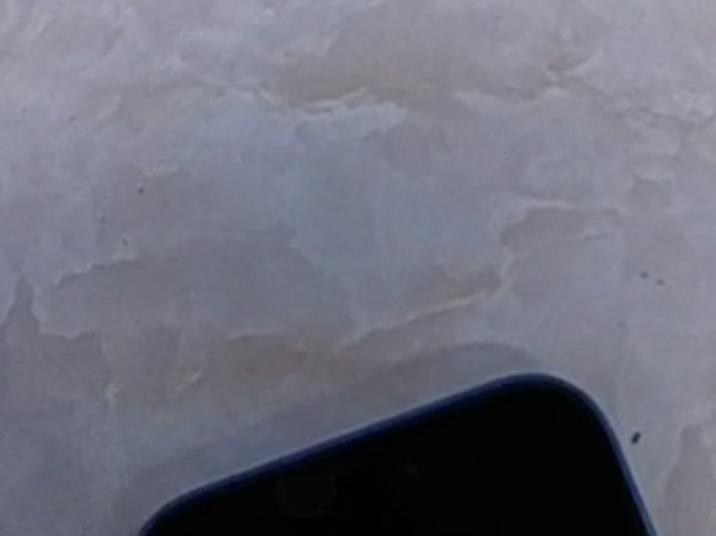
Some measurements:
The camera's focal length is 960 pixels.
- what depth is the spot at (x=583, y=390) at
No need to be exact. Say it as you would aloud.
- one hundred forty-four millimetres
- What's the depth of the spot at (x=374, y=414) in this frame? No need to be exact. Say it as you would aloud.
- one hundred forty-four millimetres
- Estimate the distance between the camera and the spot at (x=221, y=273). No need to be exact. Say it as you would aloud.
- one hundred fifty-four millimetres
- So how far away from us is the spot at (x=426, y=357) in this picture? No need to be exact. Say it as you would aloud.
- one hundred forty-seven millimetres
